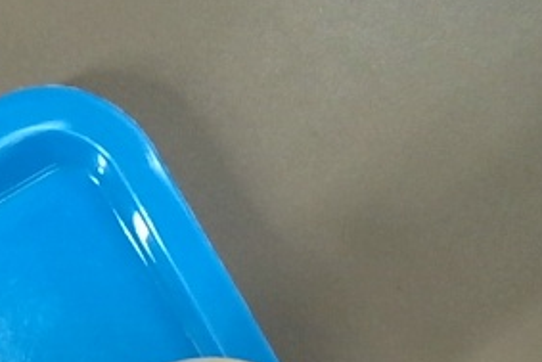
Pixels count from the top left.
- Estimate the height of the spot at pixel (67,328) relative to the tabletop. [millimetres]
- It's 0 millimeters up.
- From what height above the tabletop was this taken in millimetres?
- It's 253 millimeters up.
